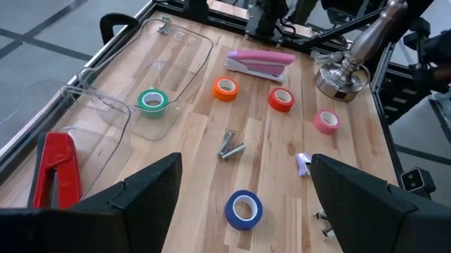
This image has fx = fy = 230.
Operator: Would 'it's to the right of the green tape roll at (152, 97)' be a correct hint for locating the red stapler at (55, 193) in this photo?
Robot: no
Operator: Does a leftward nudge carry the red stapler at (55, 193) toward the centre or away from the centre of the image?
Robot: away from the centre
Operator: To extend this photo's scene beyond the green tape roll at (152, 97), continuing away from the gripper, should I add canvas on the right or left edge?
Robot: left
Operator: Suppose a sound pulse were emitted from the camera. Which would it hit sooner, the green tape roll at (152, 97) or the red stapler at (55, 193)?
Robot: the red stapler
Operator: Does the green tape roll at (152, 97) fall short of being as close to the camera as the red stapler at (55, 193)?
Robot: yes
